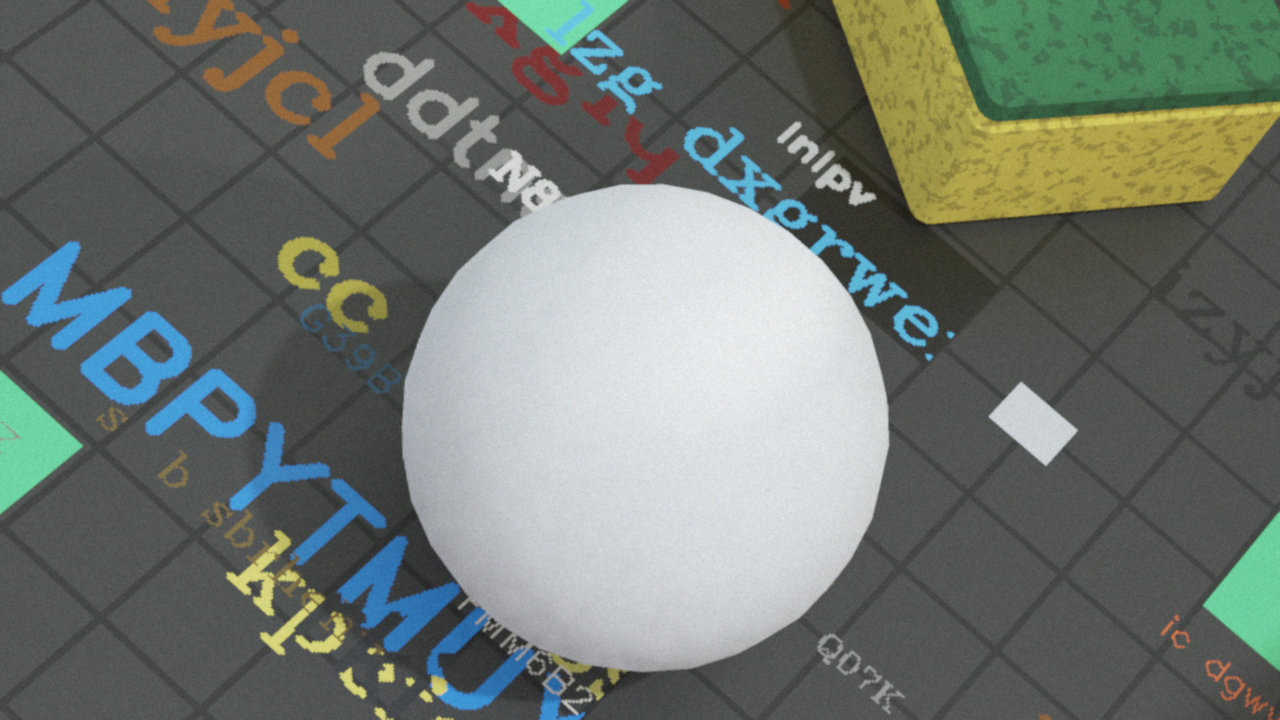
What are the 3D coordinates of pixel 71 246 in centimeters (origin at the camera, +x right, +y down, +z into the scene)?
(-8.3, -1.7, 44.2)

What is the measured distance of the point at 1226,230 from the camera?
0.51 meters

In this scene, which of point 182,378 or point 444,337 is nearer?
point 444,337

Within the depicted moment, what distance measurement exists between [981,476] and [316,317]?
106 millimetres

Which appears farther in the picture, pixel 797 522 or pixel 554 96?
pixel 554 96

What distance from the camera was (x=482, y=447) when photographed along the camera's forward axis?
38.8 cm

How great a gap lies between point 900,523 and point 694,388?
87mm

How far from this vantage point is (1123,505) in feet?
1.55

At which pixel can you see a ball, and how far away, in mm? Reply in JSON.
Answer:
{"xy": [644, 428], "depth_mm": 380}

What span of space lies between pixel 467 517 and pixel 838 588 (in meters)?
0.08

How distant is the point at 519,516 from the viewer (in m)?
0.39

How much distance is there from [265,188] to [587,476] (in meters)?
0.10

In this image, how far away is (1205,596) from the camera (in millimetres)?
468

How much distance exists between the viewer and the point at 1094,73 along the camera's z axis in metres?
0.47

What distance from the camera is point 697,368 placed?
0.38m

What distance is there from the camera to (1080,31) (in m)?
0.47

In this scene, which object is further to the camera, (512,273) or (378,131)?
(378,131)

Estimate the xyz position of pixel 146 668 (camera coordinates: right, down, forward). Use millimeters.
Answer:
(-67, 42, 411)
